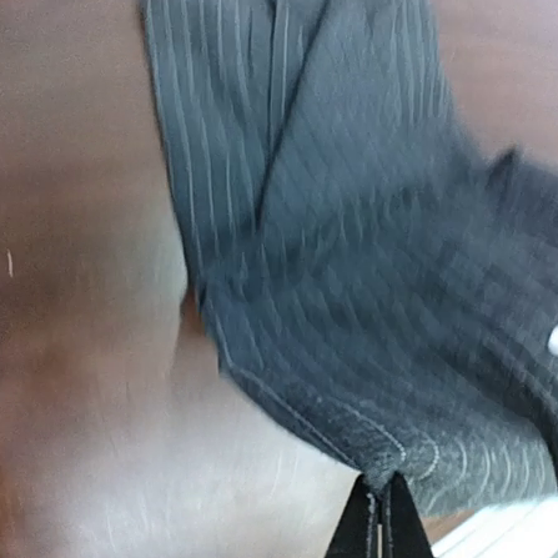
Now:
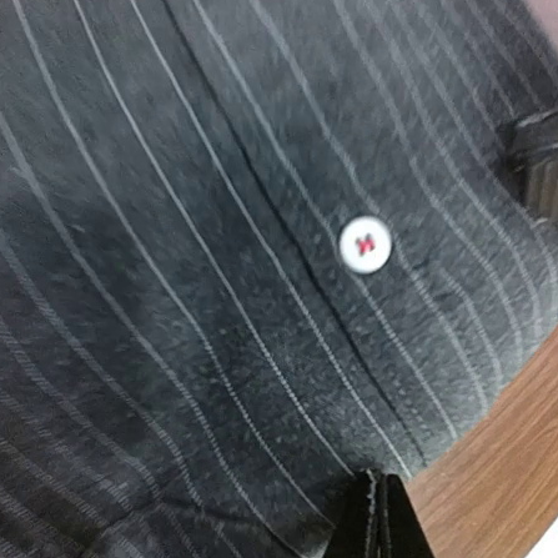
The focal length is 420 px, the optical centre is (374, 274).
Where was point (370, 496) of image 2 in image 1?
on the gripper
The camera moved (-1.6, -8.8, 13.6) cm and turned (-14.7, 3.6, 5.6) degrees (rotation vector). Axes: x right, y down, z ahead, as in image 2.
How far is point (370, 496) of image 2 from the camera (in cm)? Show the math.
Same point in image 1: it moves with the camera, so can't triangulate
Depth ≈ 8.0 cm
